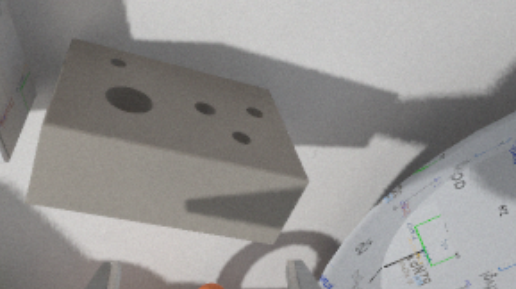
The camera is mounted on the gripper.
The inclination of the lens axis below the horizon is 52°.
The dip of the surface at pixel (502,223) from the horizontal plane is 0°.
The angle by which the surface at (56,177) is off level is 0°.
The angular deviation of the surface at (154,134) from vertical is 0°.
